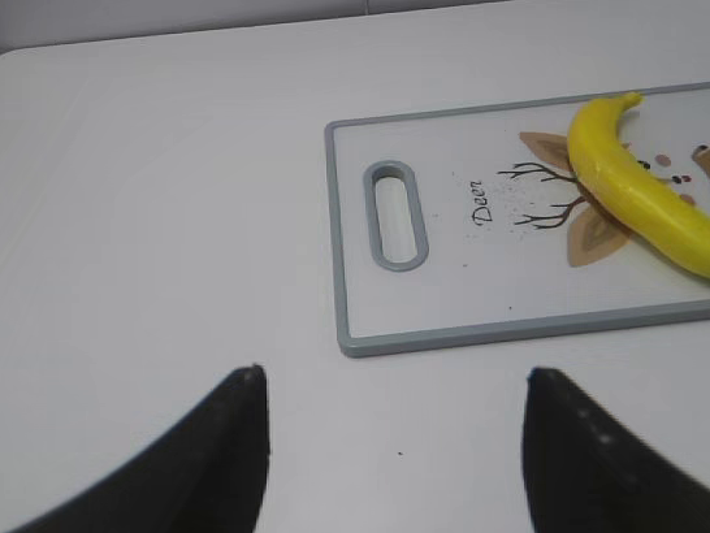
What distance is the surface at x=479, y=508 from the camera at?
33.6 cm
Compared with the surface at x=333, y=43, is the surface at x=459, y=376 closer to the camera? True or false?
true
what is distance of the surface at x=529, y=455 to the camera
11.4 cm
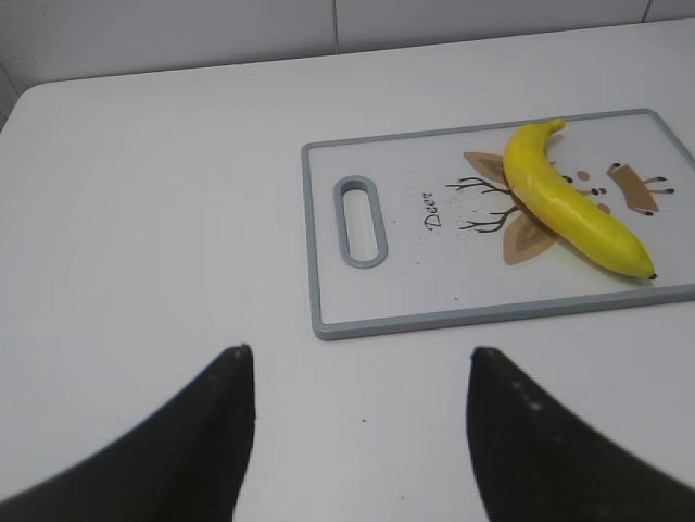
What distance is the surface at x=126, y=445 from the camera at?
7.9 cm
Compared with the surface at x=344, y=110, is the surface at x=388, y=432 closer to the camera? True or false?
true
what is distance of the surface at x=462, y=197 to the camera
47.9 cm
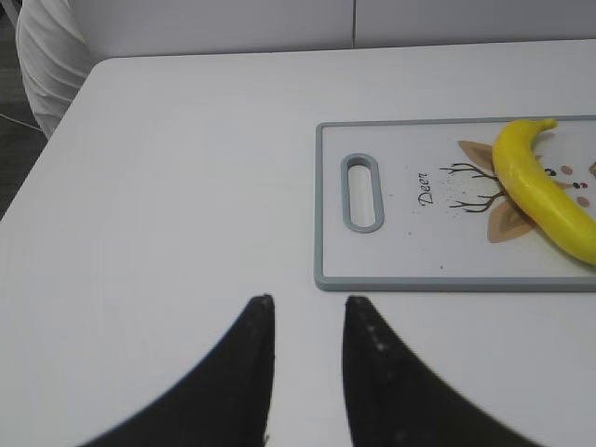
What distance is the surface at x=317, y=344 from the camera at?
36.7 cm
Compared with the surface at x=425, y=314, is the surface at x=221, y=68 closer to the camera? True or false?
false
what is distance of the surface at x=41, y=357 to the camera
37.3 cm
